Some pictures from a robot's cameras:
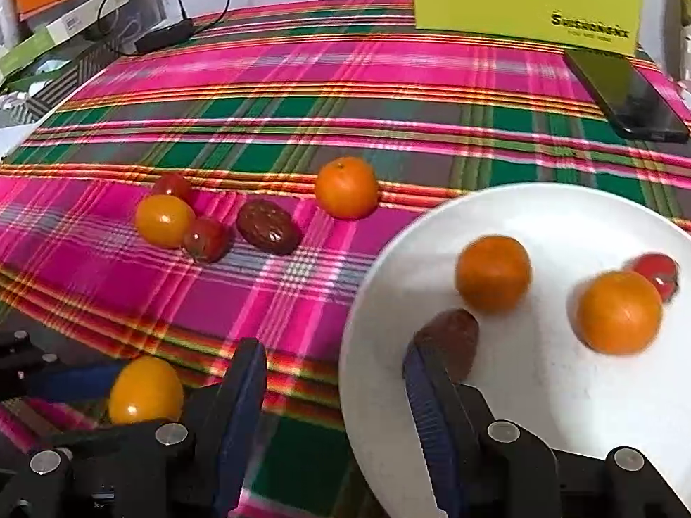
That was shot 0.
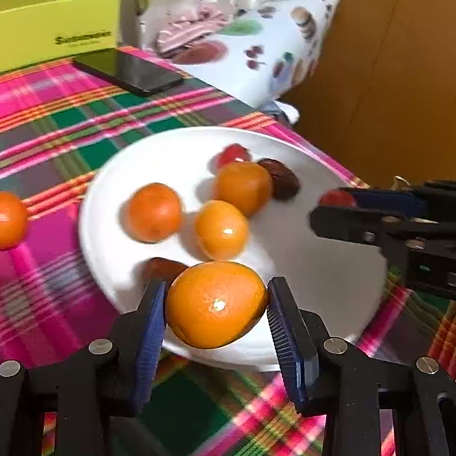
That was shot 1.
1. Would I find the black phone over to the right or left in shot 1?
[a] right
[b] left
b
